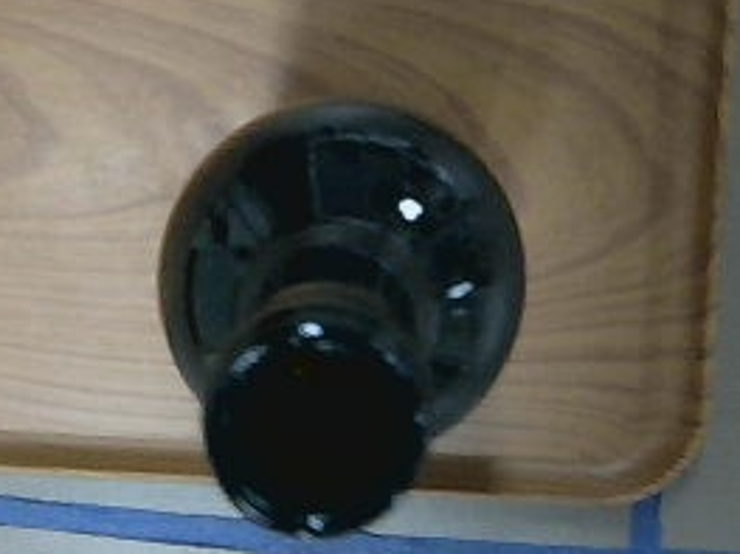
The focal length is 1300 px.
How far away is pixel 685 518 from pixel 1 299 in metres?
0.229

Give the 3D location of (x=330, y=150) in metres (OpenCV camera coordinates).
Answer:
(-0.007, -0.024, 0.244)

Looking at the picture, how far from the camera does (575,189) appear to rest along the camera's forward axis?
0.407 meters

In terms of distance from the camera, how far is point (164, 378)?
1.382 ft

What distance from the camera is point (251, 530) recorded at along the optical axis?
0.433 metres

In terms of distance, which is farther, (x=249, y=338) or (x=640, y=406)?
(x=640, y=406)

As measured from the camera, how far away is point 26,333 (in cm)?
41.9

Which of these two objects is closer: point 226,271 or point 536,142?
point 226,271

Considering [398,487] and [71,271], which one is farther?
[71,271]

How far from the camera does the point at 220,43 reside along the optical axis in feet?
1.317

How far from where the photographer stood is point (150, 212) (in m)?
0.411

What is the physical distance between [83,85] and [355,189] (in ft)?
0.629

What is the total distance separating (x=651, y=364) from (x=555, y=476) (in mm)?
47

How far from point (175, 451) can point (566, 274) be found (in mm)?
137

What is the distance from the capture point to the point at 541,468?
16.66 inches

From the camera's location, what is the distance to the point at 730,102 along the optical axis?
404mm

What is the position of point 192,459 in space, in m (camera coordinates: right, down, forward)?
(-0.057, 0.058, 0.426)

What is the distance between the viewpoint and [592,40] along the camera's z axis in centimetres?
39.9

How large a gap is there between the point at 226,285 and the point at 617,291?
0.649ft

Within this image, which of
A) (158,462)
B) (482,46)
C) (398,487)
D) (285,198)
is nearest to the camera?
(398,487)

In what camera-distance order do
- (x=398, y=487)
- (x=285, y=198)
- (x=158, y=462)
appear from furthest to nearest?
(x=158, y=462) → (x=285, y=198) → (x=398, y=487)

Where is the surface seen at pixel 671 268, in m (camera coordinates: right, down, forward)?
(0.094, -0.003, 0.411)
